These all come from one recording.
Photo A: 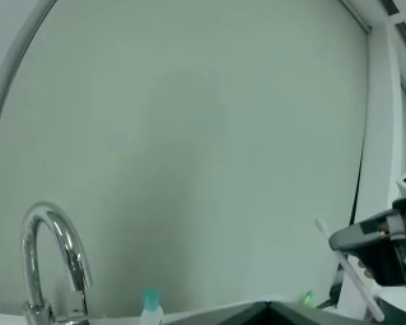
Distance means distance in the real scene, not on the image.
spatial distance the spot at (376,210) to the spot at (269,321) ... 117.5 cm
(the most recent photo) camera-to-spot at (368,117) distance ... 96.9 cm
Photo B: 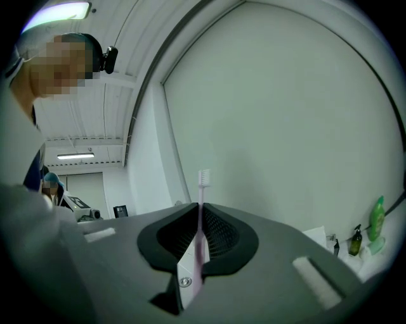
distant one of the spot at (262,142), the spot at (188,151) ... the spot at (188,151)
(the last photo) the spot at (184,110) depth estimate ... 80.1 cm
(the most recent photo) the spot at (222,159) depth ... 55.8 cm
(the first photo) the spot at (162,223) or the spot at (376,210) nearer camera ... the spot at (162,223)
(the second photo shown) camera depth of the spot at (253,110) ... 42.6 cm
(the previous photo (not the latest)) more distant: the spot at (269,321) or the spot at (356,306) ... the spot at (356,306)
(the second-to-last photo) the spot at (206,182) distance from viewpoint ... 57.8 cm
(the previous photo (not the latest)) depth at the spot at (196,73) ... 59.8 cm
